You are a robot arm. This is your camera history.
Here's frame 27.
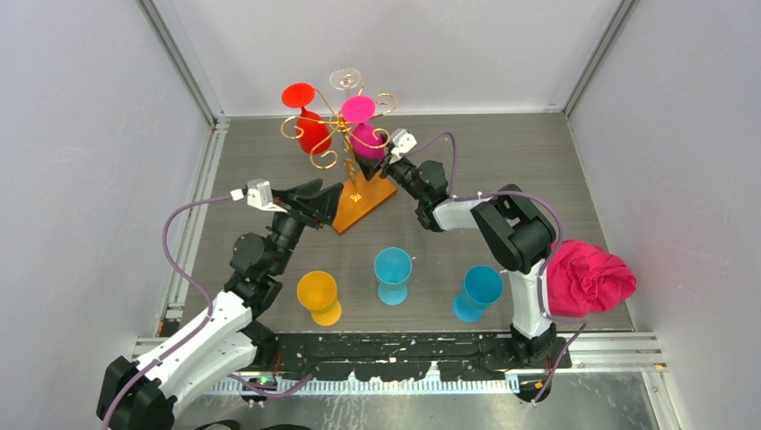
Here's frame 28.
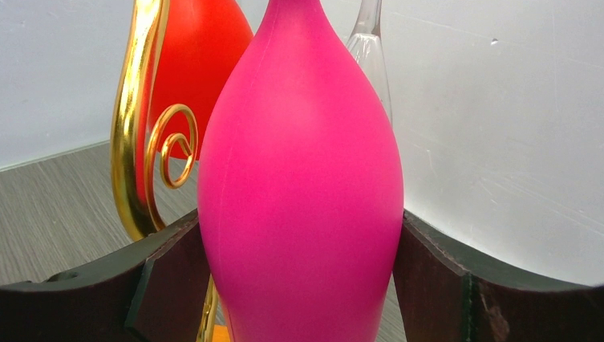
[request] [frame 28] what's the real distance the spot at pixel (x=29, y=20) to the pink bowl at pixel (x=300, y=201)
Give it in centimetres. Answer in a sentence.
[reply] It's about 58.2 cm.
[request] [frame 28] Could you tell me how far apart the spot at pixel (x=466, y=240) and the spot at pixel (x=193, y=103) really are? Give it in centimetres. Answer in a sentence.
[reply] I get 39.3 cm.
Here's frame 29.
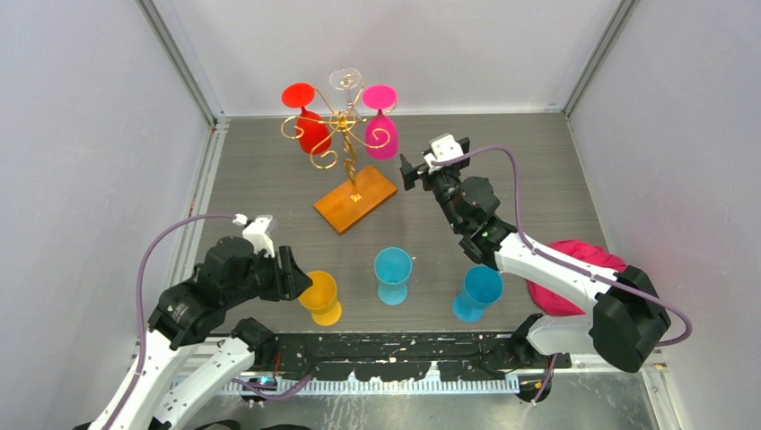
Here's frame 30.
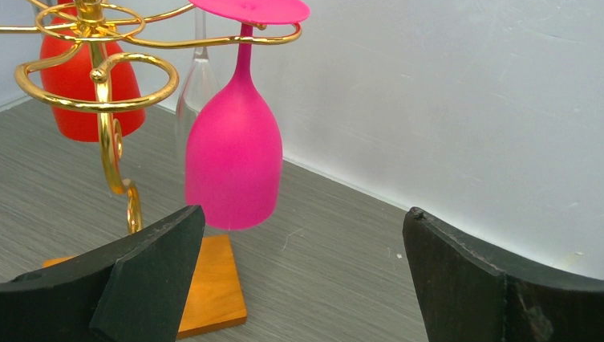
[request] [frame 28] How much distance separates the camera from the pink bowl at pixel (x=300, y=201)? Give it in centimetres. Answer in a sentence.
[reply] I'd say 9.0 cm.
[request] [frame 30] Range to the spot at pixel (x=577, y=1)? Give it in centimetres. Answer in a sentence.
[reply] That's 38.7 cm.
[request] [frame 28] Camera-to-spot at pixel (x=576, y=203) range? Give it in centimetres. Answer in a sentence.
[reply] The spot at pixel (x=576, y=203) sits about 34.9 cm away.
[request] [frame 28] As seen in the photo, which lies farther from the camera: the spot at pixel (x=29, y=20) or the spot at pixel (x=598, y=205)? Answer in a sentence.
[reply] The spot at pixel (x=29, y=20), it's more distant.
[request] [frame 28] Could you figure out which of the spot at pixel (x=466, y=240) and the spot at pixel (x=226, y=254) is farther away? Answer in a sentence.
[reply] The spot at pixel (x=466, y=240) is more distant.
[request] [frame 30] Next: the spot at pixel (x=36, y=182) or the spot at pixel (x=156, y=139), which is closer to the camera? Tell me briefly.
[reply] The spot at pixel (x=36, y=182), I think.
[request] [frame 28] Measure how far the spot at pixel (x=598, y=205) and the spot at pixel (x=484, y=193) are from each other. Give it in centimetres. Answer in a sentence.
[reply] It's about 10.9 cm.
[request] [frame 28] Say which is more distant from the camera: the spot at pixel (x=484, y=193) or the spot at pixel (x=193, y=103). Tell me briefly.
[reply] The spot at pixel (x=484, y=193), by depth.
